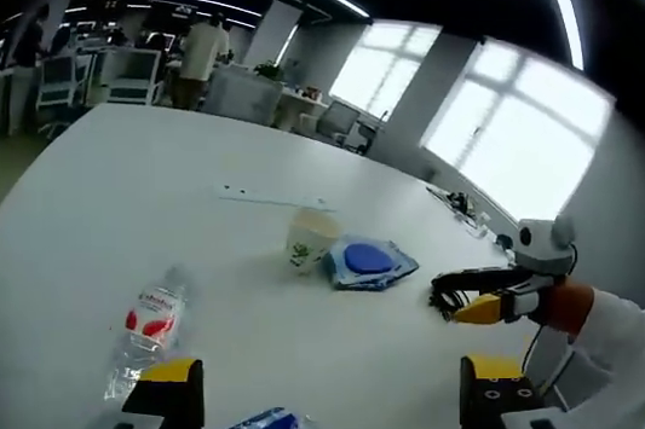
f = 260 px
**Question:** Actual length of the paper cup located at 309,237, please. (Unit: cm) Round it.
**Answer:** 9

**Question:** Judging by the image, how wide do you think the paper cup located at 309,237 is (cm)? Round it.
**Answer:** 6

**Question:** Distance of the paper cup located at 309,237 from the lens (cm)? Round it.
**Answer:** 33

